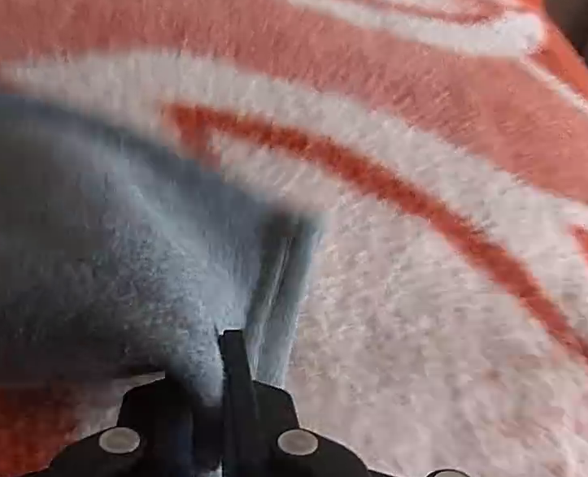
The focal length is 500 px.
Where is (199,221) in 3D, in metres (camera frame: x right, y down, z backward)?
(-0.031, -0.006, -0.161)

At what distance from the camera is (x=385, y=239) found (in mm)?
205

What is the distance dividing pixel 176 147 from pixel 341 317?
0.10 m

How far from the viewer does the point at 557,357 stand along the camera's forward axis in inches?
7.84

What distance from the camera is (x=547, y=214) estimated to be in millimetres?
243

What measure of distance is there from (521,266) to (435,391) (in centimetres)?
8.3

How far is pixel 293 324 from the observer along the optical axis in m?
0.17

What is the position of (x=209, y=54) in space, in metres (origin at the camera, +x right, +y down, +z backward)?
(-0.040, -0.092, -0.235)

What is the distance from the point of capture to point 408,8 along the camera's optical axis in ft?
1.08

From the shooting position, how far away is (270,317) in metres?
0.16

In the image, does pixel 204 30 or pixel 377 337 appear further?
pixel 204 30

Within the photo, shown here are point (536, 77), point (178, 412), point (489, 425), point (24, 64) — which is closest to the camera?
point (178, 412)

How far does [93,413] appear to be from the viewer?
13.7 centimetres

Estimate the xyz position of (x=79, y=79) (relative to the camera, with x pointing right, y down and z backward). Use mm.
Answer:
(-96, -73, -205)

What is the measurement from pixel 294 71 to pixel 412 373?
0.508ft

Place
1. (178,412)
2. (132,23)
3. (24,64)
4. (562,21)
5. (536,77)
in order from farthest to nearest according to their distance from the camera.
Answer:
(562,21)
(536,77)
(132,23)
(24,64)
(178,412)

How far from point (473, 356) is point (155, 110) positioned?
169mm

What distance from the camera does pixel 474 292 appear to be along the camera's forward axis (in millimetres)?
204

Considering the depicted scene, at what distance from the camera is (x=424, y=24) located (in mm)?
321

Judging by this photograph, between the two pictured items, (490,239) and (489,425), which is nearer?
(489,425)

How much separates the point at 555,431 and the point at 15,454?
0.658 ft

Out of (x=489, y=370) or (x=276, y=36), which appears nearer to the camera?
(x=489, y=370)

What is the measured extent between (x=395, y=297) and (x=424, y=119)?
0.354ft
